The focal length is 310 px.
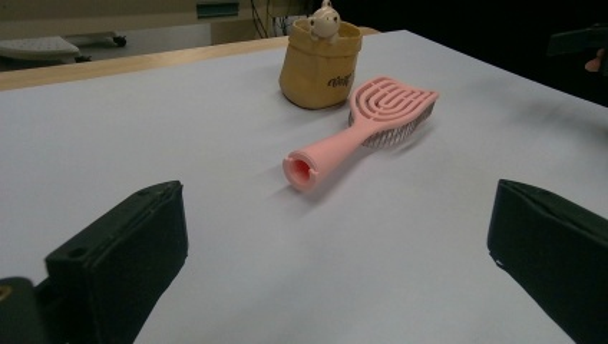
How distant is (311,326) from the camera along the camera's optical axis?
0.162 metres

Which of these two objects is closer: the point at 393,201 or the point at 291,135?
the point at 393,201

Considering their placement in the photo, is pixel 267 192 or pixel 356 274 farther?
pixel 267 192

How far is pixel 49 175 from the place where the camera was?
218 mm

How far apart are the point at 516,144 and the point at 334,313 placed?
0.307m

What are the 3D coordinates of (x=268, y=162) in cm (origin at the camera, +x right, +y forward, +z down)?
(-2.9, 26.2, -0.7)

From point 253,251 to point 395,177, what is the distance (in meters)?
0.143

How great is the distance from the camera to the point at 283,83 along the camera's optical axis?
341 millimetres

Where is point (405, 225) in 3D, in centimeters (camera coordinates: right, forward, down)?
(7.5, 22.8, 4.0)

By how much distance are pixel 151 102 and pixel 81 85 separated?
0.259 ft

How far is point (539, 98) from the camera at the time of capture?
1.535 ft

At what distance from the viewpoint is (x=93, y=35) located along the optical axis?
5.850 feet

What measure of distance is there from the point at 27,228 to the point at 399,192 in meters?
0.254

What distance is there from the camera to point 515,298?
192 millimetres

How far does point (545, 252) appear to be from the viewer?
7.1cm

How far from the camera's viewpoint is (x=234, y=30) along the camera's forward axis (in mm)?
1807

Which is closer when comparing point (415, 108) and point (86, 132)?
point (86, 132)

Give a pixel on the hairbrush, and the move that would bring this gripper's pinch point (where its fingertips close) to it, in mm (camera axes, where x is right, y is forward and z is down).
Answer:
(363, 128), offset (44, 166, -45)
